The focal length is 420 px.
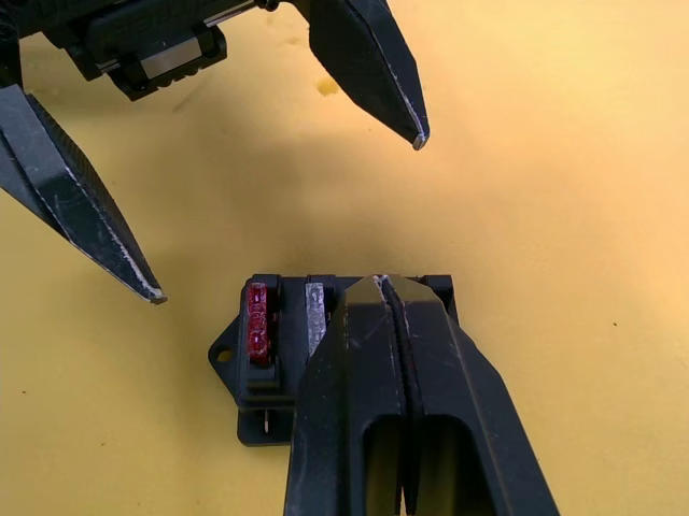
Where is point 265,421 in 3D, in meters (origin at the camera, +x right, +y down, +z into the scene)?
(-0.022, 0.047, 0.120)

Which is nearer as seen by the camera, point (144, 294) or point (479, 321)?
point (144, 294)

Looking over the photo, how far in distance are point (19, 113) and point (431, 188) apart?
0.128 metres

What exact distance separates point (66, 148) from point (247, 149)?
0.273 feet

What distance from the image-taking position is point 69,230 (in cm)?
8.4

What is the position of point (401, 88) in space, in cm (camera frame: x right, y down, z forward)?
(1.5, -4.3, 10.8)

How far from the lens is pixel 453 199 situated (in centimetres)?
16.3

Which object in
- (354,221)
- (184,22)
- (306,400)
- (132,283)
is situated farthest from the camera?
(354,221)

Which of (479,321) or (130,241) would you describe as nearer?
(130,241)

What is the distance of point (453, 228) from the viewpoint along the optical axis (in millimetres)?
157

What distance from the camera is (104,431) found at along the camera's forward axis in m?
0.118

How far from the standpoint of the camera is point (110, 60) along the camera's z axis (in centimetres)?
11.5

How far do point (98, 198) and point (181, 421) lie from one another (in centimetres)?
6.9

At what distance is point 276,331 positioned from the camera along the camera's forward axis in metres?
0.123

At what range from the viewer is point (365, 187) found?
0.164 metres

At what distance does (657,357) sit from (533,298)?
4.1 cm

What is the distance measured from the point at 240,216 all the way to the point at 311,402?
10.6 cm

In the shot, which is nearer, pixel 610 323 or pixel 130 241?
pixel 130 241

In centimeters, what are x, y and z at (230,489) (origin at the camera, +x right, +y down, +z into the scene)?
(-3.1, 6.4, 11.4)

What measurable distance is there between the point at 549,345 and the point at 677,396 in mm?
39

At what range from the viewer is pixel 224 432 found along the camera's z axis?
0.121 m

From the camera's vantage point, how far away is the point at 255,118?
175mm

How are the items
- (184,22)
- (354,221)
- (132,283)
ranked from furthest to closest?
(354,221) → (184,22) → (132,283)
